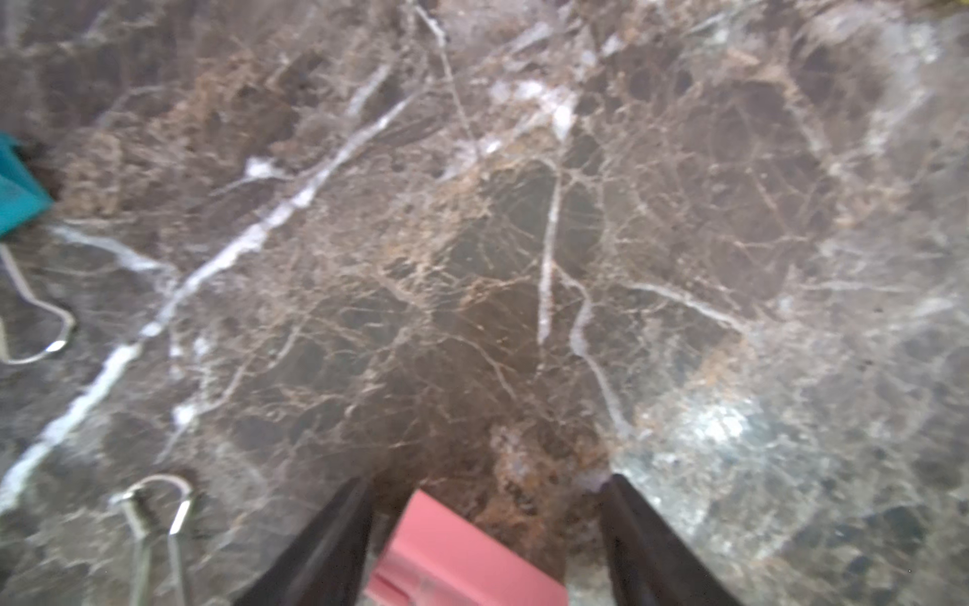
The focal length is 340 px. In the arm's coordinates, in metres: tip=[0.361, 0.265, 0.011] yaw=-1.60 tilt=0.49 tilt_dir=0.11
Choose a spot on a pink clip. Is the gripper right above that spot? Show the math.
Pink clip: pixel (456, 550)
Spot straight below the gripper: (483, 490)
Offset right in the image ~ -0.006 m
Offset up in the image ~ -0.009 m
Image right, in the arm's axes = (cos(yaw), sin(yaw)) = (cos(-1.60), sin(-1.60)) = (-0.029, -1.000)
Image up, in the arm's axes = (-sin(yaw), cos(yaw)) = (1.000, -0.029)
Move = offset right * image right + offset up * image up = -0.006 * (-0.029, -1.000) + (-0.009) * (1.000, -0.029) = (-0.009, 0.006) m
Goal = tip + move = (0.361, 0.265) + (-0.009, 0.006) = (0.352, 0.271) m
Length of the move = sqrt((-0.009)**2 + 0.006**2) = 0.011 m
Lined up (within 0.02 m)? 0.011 < 0.02, so yes
